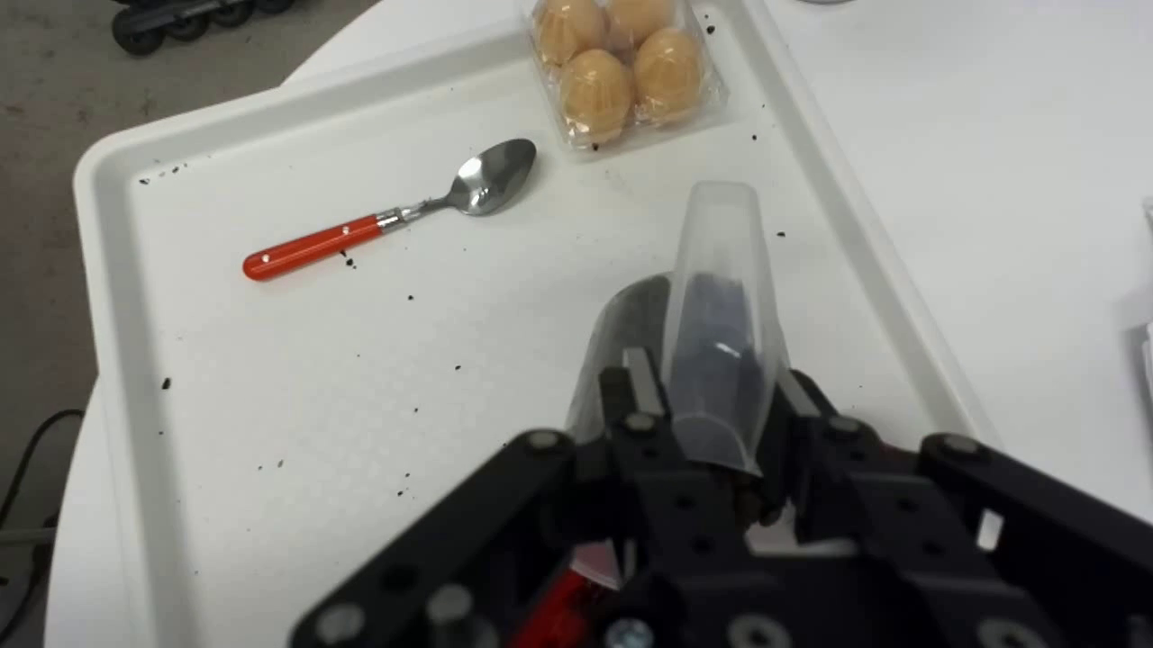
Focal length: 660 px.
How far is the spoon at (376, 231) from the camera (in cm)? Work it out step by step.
Physical size ≈ 17.6 cm
Edge pixels: (273, 277), (533, 161)
Size in pixels = √((533 − 273)² + (277 − 161)²) = 285 px
Distance from the camera = focal length × physical size / size in pixels = 660 × 17.6 / 285 = 40.8 cm
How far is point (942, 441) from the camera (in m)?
0.123
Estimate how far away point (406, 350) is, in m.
0.392
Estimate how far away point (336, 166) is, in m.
0.432
